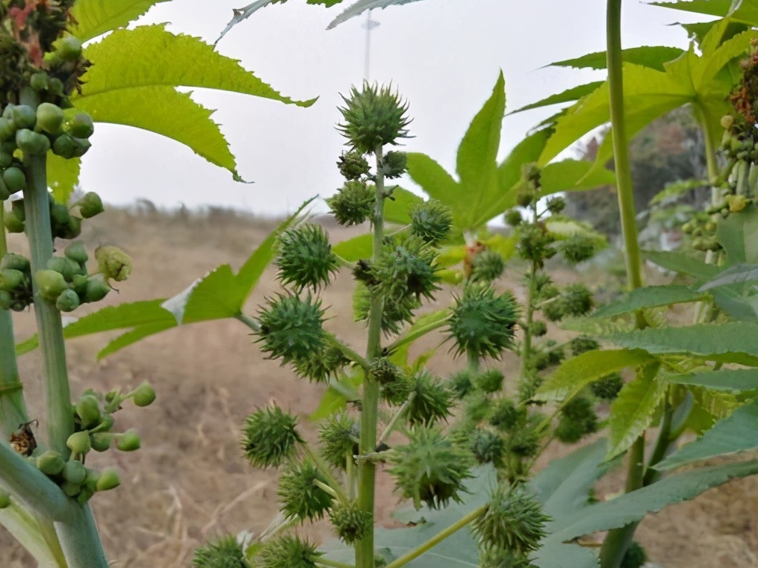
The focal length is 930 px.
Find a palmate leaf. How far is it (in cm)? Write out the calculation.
Pixel: (156, 80)
Edge pixels: (91, 67), (310, 104)
Apparent span = √((310 − 91)² + (104 − 67)²) = 222 px
Actual span ≈ 7.7 cm
Distance = focal length × actual span ÷ apparent span = 930 × 7.7 ÷ 222 = 32.3 cm
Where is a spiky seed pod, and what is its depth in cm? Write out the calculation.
Pixel: (430, 468)
Edge pixels: (411, 430), (455, 501)
Apparent span = √((455 − 411)² + (501 − 430)²) = 84 px
Actual span ≈ 2.5 cm
Distance = focal length × actual span ÷ apparent span = 930 × 2.5 ÷ 84 = 27.7 cm
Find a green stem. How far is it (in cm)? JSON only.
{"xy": [370, 413], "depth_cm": 31.2}
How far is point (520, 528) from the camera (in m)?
0.292
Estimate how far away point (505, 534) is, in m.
0.295
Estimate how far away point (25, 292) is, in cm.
29.7
